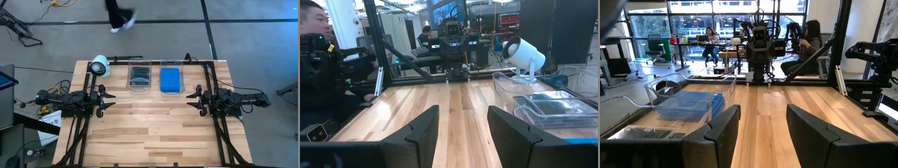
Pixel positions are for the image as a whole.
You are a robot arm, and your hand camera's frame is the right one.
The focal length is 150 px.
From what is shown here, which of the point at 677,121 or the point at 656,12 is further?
the point at 656,12

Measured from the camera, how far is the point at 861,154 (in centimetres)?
4.3

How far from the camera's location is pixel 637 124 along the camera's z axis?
0.432 m

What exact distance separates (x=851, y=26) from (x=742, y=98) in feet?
12.798

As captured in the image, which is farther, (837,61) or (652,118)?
(837,61)

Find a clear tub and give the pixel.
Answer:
(693, 80)

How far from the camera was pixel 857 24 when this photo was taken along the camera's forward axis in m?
3.248

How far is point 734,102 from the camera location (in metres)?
0.585

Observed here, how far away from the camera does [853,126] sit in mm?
439

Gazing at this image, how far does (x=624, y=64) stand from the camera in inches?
135.68

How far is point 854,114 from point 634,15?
5652mm

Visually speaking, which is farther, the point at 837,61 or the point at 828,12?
the point at 828,12

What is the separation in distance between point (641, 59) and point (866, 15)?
5.808m

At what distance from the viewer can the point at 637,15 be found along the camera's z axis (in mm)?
4265

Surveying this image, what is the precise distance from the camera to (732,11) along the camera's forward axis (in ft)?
13.418

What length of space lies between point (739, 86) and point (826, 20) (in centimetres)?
364.1

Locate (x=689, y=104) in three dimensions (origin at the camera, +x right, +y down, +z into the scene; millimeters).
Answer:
(-183, 57, 457)

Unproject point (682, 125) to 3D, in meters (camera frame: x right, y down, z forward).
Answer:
(-0.194, 0.115, 0.431)
